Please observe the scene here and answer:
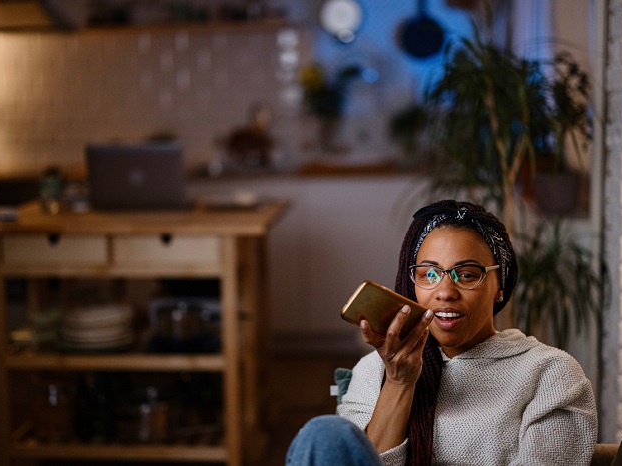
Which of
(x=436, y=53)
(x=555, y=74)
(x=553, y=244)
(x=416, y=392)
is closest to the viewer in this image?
(x=416, y=392)

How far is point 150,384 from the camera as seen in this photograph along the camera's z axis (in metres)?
4.01

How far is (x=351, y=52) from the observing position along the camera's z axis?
223 inches

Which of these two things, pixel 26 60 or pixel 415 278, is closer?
pixel 415 278

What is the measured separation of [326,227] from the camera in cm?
475

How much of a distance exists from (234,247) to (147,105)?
3085mm

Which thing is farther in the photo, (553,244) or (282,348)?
(282,348)

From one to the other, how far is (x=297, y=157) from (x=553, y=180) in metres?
2.71

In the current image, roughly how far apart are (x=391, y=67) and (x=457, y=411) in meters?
4.37

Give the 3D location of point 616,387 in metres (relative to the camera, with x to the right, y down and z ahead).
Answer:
(0.92, 0.47, 2.57)

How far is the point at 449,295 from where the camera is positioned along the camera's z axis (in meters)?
1.51

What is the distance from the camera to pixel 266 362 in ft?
12.7

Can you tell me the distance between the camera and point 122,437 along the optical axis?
323 centimetres

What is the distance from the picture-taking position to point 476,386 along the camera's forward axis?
1.55 metres

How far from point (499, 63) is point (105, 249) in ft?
4.97

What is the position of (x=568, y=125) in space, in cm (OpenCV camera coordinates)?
(84, -35, 278)

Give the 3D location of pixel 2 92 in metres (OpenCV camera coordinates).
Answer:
(-2.11, -0.96, 5.86)

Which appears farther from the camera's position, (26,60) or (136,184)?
(26,60)

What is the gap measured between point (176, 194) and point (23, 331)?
0.80 metres

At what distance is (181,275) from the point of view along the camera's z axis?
10.0 ft

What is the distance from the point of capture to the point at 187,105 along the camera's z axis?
5.80m

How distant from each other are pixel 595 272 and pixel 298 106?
130 inches

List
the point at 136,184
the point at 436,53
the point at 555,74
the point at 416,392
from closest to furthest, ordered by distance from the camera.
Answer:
the point at 416,392
the point at 136,184
the point at 555,74
the point at 436,53
